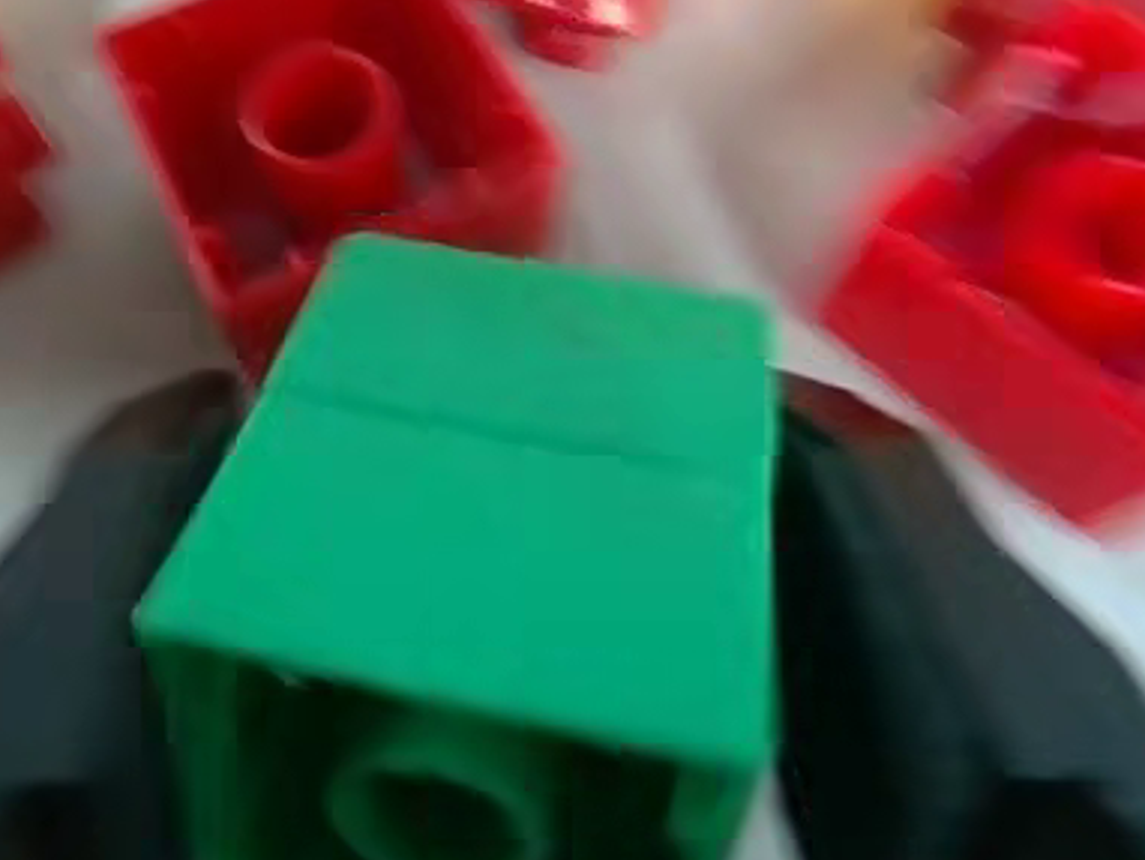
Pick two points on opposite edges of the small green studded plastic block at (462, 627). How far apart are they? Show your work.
Real span ≈ 3.3 cm
Endpoints: (159, 569), (774, 688)
Span in the image = √((774 - 159)² + (688 - 569)²) = 626 px
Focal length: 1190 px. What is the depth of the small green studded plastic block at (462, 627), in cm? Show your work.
Depth = focal length · real span / span in the image = 1190 · 3.3 / 626 = 6.3 cm
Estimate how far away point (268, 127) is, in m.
0.108
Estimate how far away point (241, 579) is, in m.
0.064
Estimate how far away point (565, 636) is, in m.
0.062
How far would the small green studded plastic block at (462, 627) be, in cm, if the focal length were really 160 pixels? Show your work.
Depth = focal length · real span / span in the image = 160 · 3.3 / 626 = 0.8 cm
